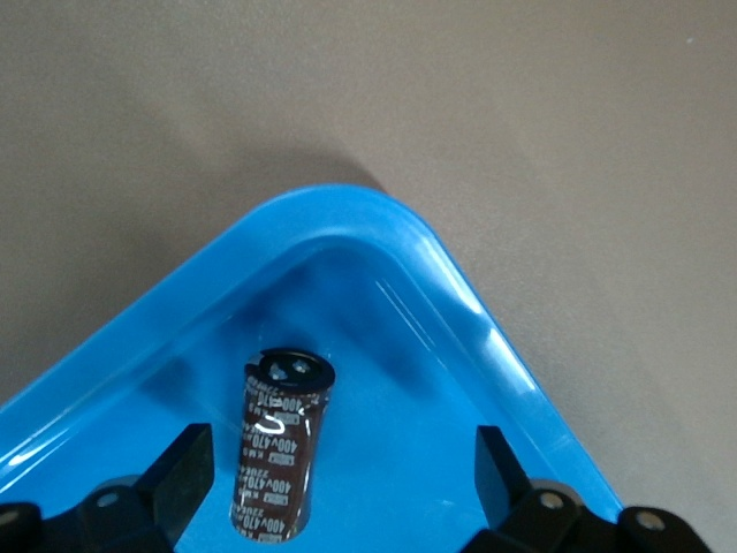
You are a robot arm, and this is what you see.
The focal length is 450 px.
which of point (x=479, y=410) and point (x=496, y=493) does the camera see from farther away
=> Point (x=479, y=410) is farther.
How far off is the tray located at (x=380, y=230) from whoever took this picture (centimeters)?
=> About 11.9 centimeters.
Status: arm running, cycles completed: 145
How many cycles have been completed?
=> 145 cycles
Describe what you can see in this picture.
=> A brown capacitor with white printing lies in a blue plastic tray on a greyish-beige surface, with two black gripper fingers at the bottom edge.
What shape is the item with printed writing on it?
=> A cylinder
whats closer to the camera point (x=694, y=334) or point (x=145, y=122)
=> Point (x=145, y=122) is closer to the camera.
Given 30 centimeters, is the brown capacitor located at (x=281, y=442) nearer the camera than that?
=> Yes
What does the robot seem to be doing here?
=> It seems to be picking up or placing a part in a container.
